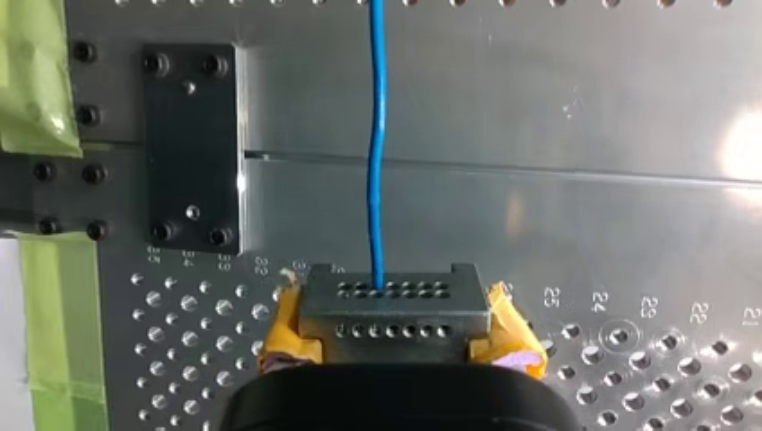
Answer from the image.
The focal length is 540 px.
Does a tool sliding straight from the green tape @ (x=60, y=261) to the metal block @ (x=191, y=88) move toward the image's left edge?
No
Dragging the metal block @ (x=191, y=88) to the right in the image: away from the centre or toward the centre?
Toward the centre
